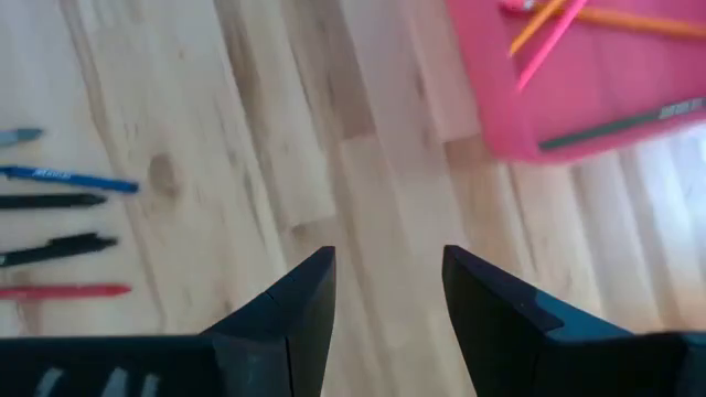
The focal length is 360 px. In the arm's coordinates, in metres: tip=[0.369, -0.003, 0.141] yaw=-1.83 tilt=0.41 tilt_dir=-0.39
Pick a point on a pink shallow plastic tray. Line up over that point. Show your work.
Pink shallow plastic tray: pixel (616, 72)
Where the gripper would land: (361, 236)
Gap right in the image ≈ 0.198 m
Gap up in the image ≈ 0.127 m
Image right, in the arm's axes = (cos(yaw), sin(yaw)) = (cos(-1.83), sin(-1.83)) = (-0.256, -0.967)
Image up, in the arm's axes = (-sin(yaw), cos(yaw)) = (0.967, -0.256)
Move = gap right · image right + gap up · image up = 0.198 · (-0.256, -0.967) + 0.127 · (0.967, -0.256) = (0.072, -0.224) m
New position = tip + move = (0.369, -0.003) + (0.072, -0.224) = (0.441, -0.227) m
Length of the move = √(0.072² + (-0.224)²) = 0.235 m
Lined up before the move (within 0.02 m)? 0.235 ≥ 0.02, so no
